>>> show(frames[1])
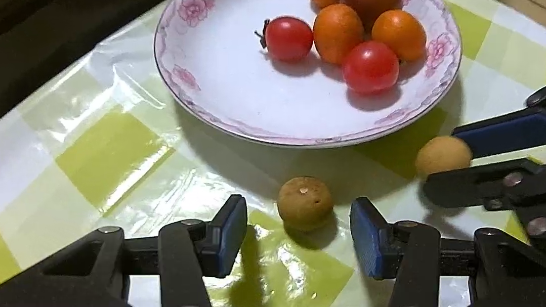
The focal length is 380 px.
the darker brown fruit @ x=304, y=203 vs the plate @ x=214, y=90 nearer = darker brown fruit
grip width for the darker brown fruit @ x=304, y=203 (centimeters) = 2.4
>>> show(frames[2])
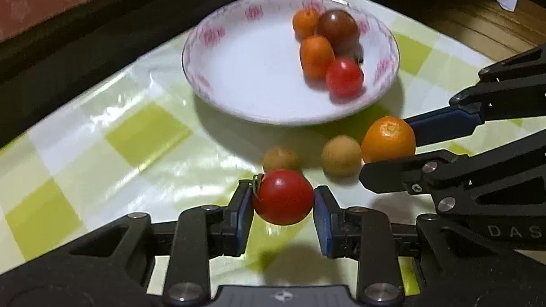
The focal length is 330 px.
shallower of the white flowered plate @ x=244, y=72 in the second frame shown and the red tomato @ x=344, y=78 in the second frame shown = red tomato
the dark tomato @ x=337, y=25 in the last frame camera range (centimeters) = 28.1
